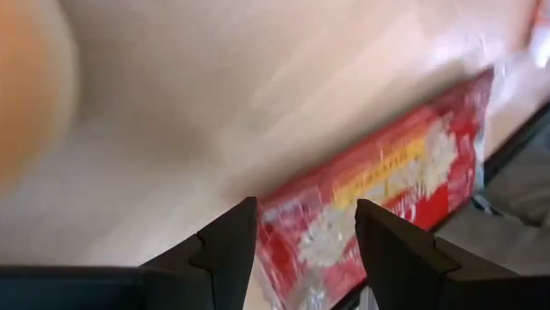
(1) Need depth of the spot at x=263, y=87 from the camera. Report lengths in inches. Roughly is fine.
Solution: 5 inches
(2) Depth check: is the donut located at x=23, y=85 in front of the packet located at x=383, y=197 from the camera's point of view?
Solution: Yes
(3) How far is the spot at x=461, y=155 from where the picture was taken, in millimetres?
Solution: 201 millimetres
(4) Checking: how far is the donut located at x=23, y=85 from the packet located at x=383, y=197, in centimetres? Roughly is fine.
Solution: 18 centimetres
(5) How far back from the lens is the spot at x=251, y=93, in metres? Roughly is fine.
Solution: 0.11 metres
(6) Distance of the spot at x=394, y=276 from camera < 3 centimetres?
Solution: No
